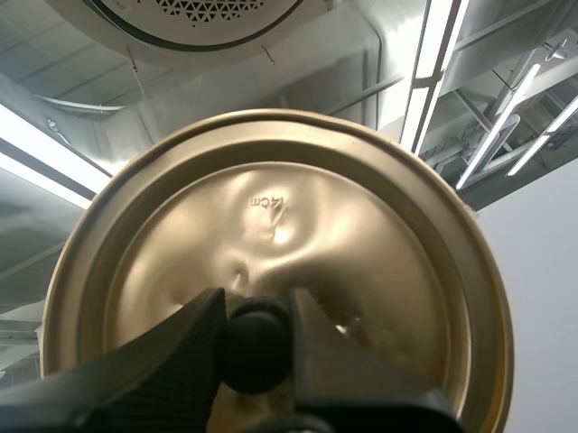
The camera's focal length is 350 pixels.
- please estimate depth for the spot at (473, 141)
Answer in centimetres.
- approx. 359.0 cm
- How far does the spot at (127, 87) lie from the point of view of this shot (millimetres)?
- approx. 1602 mm
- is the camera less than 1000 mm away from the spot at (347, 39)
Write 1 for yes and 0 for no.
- 0
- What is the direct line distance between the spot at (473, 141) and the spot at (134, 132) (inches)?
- approx. 127.0 in
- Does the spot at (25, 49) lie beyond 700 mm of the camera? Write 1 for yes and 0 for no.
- 1
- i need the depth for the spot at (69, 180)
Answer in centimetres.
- approx. 99.4 cm
